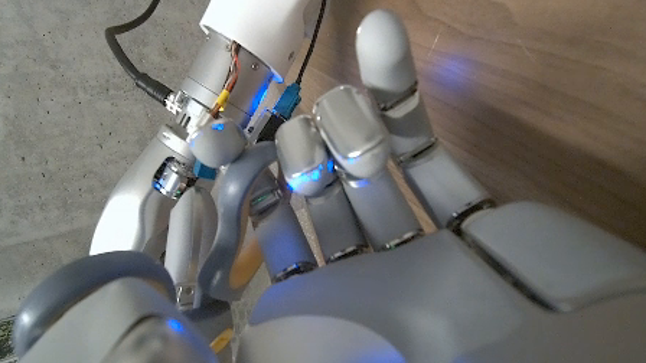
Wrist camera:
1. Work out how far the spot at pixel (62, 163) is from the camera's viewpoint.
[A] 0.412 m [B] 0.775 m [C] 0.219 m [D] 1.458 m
B
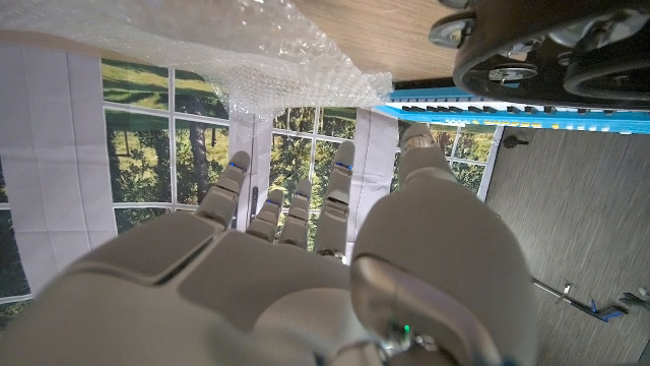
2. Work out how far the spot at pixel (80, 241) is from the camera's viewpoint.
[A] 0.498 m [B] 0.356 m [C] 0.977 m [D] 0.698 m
A
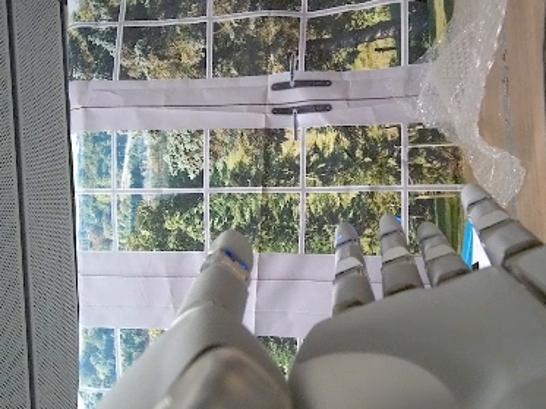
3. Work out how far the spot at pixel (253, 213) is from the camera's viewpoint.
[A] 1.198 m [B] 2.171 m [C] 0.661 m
C
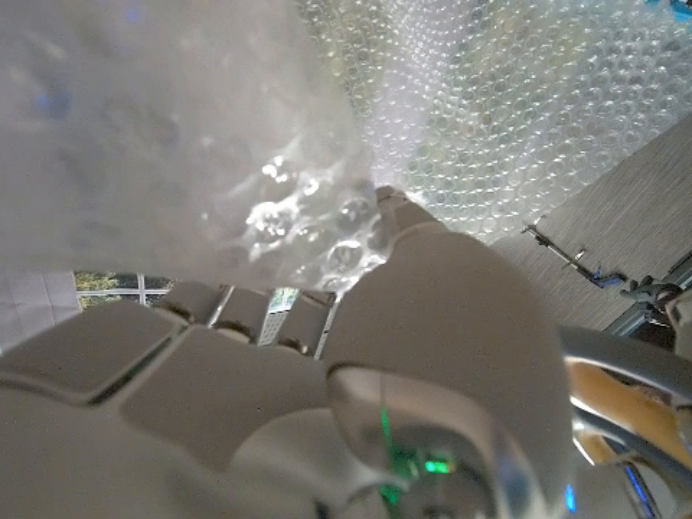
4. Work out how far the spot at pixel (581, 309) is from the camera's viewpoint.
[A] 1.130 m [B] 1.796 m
B
